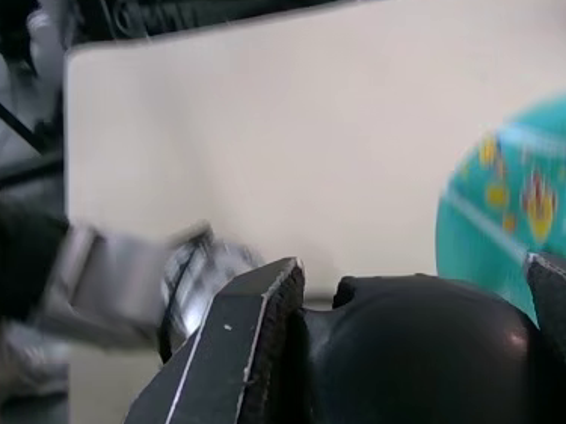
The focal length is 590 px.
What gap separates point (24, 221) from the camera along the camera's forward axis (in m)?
0.308

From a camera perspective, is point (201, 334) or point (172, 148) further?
point (172, 148)

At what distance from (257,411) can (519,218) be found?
0.257 metres

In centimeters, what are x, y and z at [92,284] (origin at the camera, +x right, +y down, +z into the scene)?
(-9.5, 3.7, 31.0)

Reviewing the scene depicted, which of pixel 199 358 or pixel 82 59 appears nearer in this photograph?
pixel 199 358

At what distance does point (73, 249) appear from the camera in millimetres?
309

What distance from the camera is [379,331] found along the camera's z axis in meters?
0.074

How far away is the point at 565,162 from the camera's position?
27.4 cm

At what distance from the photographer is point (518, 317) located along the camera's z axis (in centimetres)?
7.8

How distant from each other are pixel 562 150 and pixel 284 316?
242 mm

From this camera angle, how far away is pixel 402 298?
0.259 ft

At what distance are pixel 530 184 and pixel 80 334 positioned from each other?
0.797 feet

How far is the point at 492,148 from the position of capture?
0.296m

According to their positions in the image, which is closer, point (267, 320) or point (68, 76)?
point (267, 320)

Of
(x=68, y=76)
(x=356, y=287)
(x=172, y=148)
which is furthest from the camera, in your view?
(x=68, y=76)

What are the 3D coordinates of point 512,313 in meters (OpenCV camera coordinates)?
(0.032, 0.014, 0.078)

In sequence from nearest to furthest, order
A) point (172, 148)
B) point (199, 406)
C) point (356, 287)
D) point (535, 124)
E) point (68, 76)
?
point (199, 406) → point (356, 287) → point (535, 124) → point (172, 148) → point (68, 76)

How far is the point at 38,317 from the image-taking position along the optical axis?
306mm

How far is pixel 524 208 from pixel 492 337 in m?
0.235

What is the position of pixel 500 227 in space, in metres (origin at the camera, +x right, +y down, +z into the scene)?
(0.114, 0.008, 0.296)

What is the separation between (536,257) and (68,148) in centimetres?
56.2

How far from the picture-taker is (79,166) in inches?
22.03
